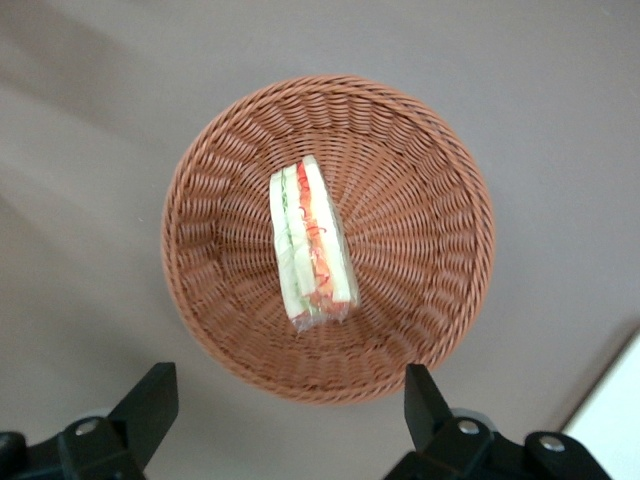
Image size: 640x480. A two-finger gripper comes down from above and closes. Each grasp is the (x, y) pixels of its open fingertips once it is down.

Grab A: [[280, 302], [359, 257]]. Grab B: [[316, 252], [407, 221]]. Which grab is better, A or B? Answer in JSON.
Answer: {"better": "A", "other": "finger_hits_object"}

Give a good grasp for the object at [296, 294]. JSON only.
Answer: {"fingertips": [[263, 249], [350, 221]]}

